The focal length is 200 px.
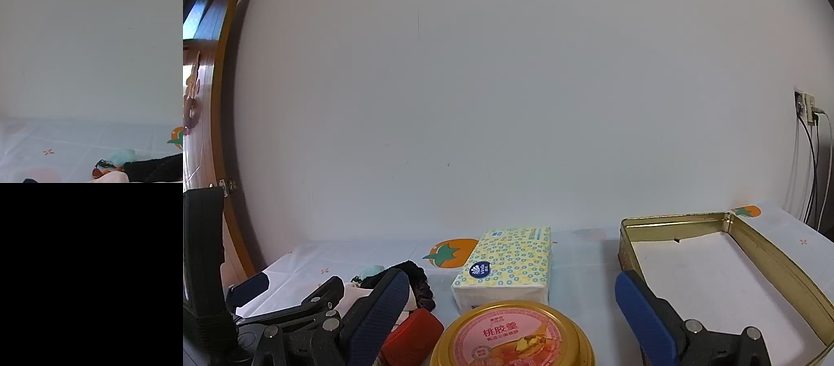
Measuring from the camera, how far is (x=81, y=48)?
1.311 feet

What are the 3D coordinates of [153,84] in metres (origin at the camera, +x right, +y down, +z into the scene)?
(0.114, -0.014, 0.367)

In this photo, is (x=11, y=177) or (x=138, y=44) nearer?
(x=11, y=177)

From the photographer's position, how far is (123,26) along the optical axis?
0.354 metres

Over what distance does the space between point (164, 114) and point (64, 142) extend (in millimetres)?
197

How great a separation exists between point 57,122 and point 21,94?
0.128 meters

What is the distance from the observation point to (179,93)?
1.151 feet

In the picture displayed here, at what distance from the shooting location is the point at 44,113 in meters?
0.484

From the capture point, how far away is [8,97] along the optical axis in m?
0.515

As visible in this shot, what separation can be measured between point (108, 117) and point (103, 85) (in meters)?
0.069

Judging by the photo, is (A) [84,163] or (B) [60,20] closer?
(A) [84,163]

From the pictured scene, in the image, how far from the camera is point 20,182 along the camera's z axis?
25.4 cm

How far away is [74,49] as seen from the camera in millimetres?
406

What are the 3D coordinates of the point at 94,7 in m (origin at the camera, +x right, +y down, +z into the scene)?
(0.001, -0.160, 0.363)

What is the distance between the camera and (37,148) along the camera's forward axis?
0.347 meters

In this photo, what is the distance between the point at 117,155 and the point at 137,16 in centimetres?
23.8

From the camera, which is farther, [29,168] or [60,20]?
[60,20]

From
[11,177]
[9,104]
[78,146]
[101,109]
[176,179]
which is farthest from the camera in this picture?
[9,104]

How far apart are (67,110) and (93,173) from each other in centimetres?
22.1

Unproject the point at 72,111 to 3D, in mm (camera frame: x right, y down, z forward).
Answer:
(-42, 44, 452)

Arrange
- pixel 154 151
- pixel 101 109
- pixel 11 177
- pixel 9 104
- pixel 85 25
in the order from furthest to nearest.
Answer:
pixel 9 104, pixel 101 109, pixel 85 25, pixel 154 151, pixel 11 177

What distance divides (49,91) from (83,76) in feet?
0.311

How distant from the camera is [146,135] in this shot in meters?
0.349
